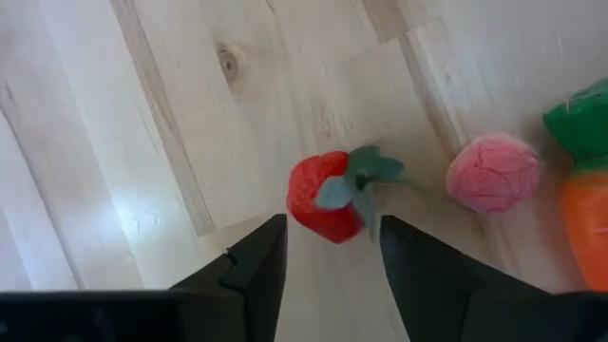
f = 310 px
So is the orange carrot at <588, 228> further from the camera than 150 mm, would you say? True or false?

False.

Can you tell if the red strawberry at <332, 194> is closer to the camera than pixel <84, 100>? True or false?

True.

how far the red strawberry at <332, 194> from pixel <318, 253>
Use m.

Roughly 0.037 m in a straight line.

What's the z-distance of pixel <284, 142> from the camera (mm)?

Somewhere near 133 mm.

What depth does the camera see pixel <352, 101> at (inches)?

It's about 4.8 in away.

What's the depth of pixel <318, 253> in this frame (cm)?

I'd say 13.5 cm.

